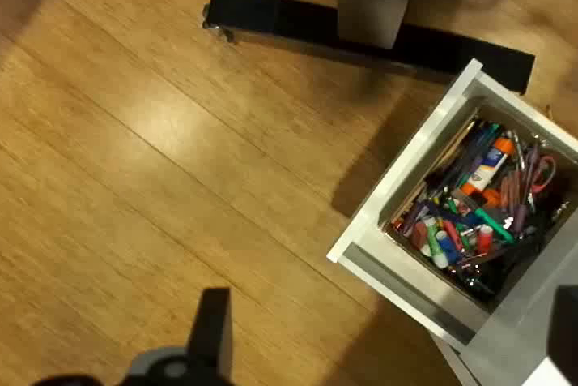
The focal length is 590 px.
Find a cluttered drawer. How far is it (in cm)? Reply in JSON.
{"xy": [481, 208], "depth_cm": 85.9}
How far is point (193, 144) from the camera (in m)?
1.261
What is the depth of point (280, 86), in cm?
123.4
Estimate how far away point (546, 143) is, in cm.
80.9
